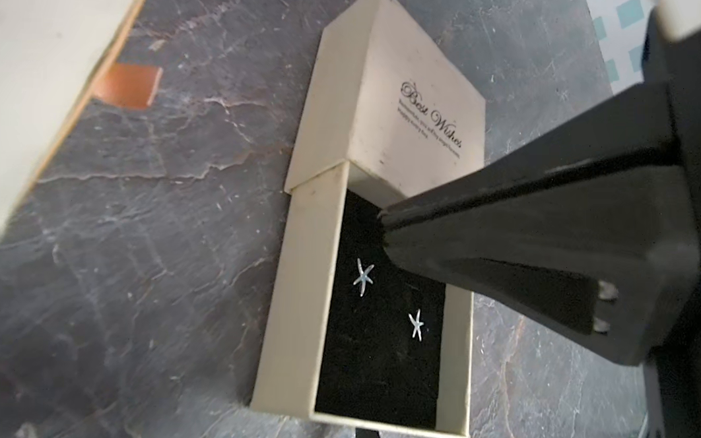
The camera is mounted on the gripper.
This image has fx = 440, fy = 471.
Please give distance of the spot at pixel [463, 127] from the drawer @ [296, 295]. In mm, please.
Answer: That's roughly 106 mm.
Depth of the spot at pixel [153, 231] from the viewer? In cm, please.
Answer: About 13.1 cm.
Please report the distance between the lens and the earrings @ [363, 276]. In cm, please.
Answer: About 15.7 cm from the camera.
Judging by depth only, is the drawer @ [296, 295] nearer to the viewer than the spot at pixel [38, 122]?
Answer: no
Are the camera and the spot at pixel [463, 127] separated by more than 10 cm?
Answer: yes
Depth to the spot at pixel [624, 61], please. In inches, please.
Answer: Maybe 23.9 in.
